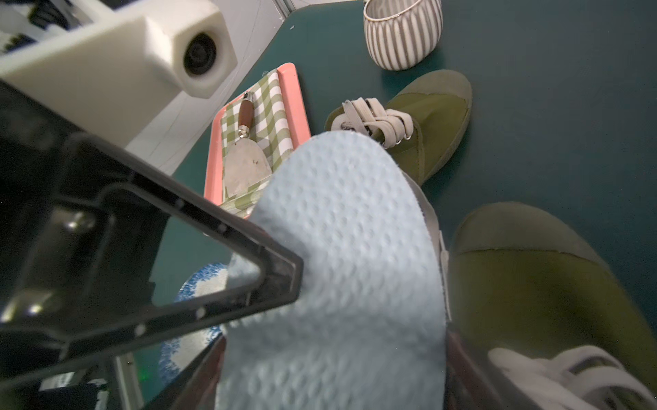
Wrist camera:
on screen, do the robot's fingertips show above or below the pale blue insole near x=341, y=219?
below

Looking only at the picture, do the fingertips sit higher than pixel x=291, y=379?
yes

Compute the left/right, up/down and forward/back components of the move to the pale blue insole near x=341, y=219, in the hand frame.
left by 0.001 m, up by 0.044 m, forward by 0.012 m

